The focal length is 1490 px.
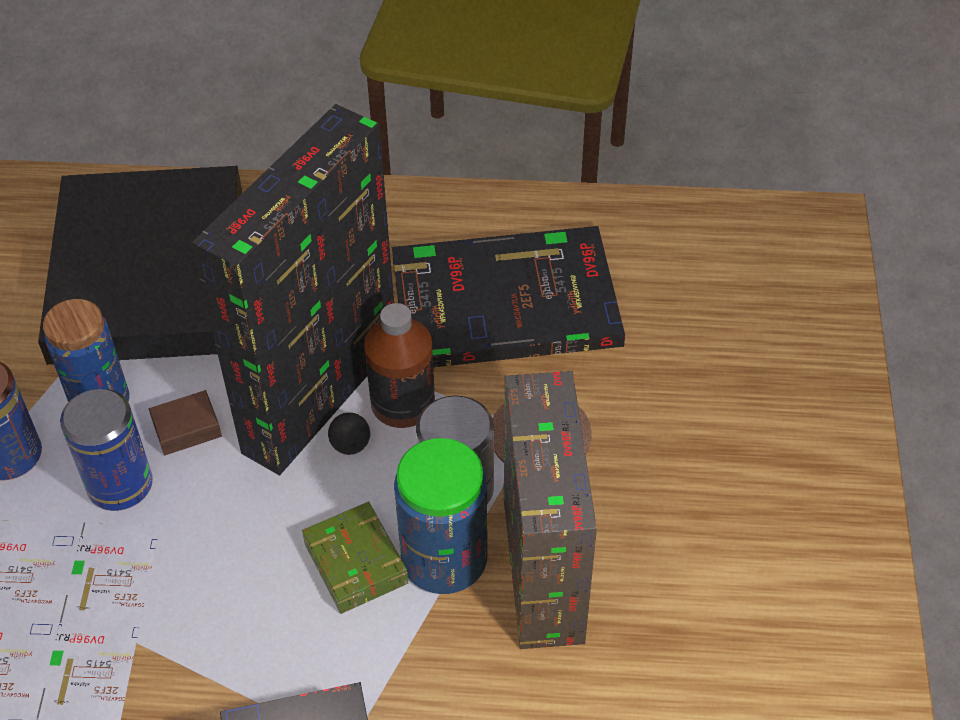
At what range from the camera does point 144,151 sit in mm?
3054

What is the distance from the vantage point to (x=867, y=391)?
1564 millimetres

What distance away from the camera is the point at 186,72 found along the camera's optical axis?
320.3 centimetres

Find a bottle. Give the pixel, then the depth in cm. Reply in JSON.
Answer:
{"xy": [399, 367], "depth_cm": 146.2}

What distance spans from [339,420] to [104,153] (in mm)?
1745

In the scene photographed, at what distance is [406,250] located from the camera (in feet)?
5.465

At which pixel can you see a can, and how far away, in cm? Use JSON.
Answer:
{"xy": [107, 449], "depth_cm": 139.7}

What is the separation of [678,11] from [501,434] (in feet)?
6.630

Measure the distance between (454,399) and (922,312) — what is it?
62.86 inches

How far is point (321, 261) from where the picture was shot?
1.380m

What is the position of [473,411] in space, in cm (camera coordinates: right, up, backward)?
(-0.6, -4.9, -141.6)

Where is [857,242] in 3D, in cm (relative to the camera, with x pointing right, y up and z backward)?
(42.8, 13.3, -169.4)

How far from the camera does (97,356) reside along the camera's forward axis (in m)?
1.467

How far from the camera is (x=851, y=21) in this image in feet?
10.787

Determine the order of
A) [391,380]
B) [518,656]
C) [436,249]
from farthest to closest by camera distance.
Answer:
[436,249] > [391,380] > [518,656]

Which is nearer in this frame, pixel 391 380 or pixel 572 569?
pixel 572 569

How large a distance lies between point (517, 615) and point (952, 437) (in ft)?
4.759

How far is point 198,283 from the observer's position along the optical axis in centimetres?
161.1

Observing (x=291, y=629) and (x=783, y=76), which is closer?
(x=291, y=629)
